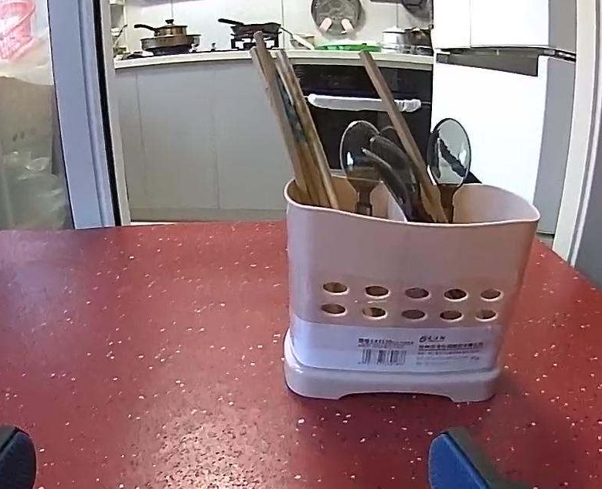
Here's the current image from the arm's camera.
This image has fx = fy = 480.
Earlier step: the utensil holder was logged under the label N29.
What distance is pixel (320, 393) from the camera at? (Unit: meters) 0.305m
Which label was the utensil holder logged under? The utensil holder was logged under the label N29.
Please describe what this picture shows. A pale pink utensil holder with chopsticks and dark see-through spoons stands on a red speckled table, with a kitchen in the background and gripper tips at the bottom edge.
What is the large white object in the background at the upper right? It looks like a white refrigerator.
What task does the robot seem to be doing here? Handling utensils in a holder
